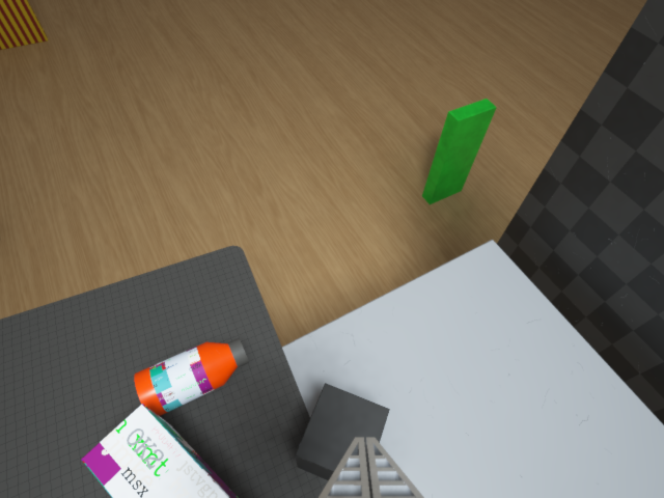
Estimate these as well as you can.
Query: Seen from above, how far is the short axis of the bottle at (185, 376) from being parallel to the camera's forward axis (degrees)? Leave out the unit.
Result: 27
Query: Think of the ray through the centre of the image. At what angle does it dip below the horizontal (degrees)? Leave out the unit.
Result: 55
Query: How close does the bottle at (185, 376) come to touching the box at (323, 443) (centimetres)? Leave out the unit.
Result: 9
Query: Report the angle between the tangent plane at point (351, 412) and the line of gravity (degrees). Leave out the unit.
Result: 90
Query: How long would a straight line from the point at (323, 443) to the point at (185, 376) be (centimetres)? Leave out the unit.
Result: 16
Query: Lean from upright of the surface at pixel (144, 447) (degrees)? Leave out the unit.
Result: 90
